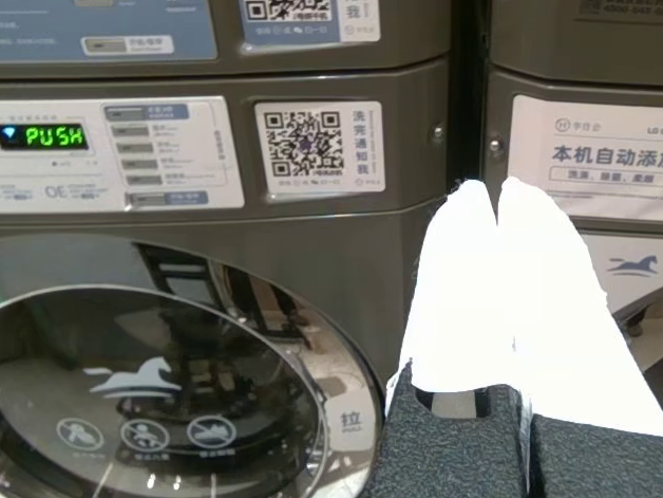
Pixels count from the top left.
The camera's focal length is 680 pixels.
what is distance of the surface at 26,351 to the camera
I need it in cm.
Approx. 77.7 cm.
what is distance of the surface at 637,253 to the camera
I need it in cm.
Approx. 57.7 cm.
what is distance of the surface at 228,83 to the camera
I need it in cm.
Approx. 54.8 cm.
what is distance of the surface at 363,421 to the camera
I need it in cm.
Approx. 79.6 cm.
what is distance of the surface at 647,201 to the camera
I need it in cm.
Approx. 54.4 cm.
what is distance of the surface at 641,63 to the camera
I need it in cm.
Approx. 47.4 cm.
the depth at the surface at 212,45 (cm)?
Approx. 52.7 cm.
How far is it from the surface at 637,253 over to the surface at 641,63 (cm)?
Approx. 17.8 cm.
